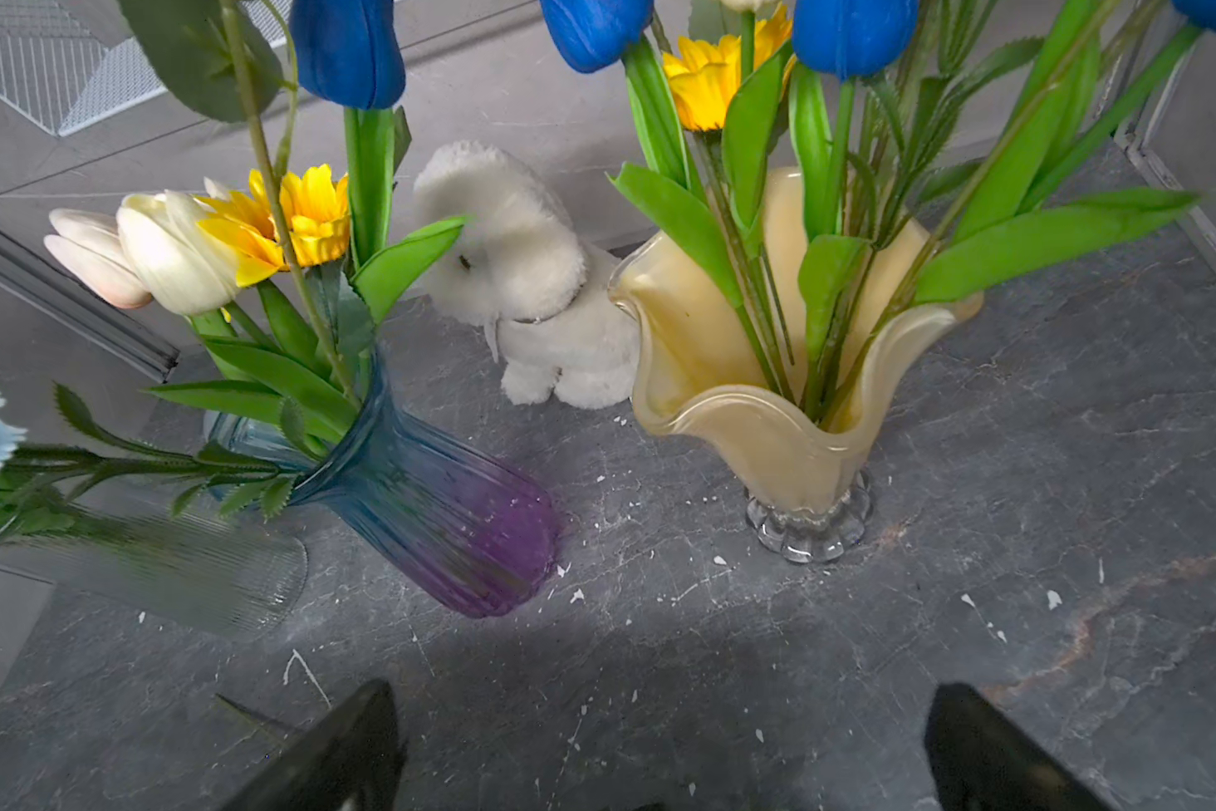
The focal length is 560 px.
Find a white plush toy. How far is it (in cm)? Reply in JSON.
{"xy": [517, 280], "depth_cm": 35.9}
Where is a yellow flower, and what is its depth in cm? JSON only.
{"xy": [240, 225], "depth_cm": 22.3}
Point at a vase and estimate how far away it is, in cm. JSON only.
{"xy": [749, 422], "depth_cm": 21.6}
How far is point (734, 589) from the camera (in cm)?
39.6
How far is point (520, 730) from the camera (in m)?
0.386
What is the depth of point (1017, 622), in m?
0.340
